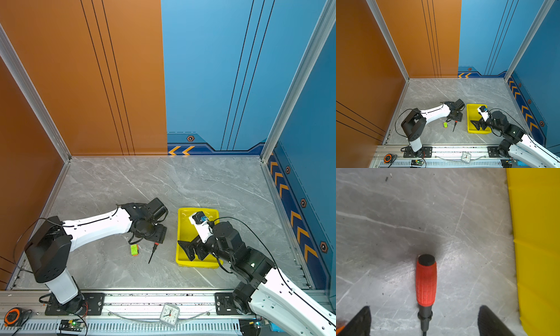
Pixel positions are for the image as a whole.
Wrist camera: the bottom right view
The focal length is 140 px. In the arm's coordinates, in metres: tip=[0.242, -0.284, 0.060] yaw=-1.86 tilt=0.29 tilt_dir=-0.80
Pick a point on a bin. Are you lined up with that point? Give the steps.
Bin: at (558, 218)
Spot straight below the gripper: (420, 288)
Error right in the image ≈ 0.090 m
Error up in the image ≈ 0.058 m
Image right, in the arm's axes = (cos(yaw), sin(yaw)) = (cos(-1.86), sin(-1.86)) = (-0.285, -0.958)
Image up, in the arm's axes = (-sin(yaw), cos(yaw)) = (0.958, -0.285)
Move = error right × image right + error up × image up = 0.090 × (-0.285, -0.958) + 0.058 × (0.958, -0.285) = (0.030, -0.103) m
Target = tip + move = (0.242, -0.284) + (0.030, -0.103) = (0.272, -0.387) m
Length of the move = √(0.030² + (-0.103)²) = 0.107 m
Lined up (within 0.02 m)? 0.107 ≥ 0.02, so no
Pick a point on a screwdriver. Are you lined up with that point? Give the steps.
Screwdriver: at (426, 282)
Spot straight below the gripper: (420, 288)
Error right in the image ≈ 0.005 m
Error up in the image ≈ 0.006 m
Image right, in the arm's axes = (cos(yaw), sin(yaw)) = (cos(-1.86), sin(-1.86)) = (-0.285, -0.958)
Image up, in the arm's axes = (-sin(yaw), cos(yaw)) = (0.958, -0.285)
Move = error right × image right + error up × image up = 0.005 × (-0.285, -0.958) + 0.006 × (0.958, -0.285) = (0.004, -0.006) m
Target = tip + move = (0.242, -0.284) + (0.004, -0.006) = (0.246, -0.290) m
Length of the move = √(0.004² + (-0.006)²) = 0.007 m
Lined up (within 0.02 m)? 0.007 < 0.02, so yes
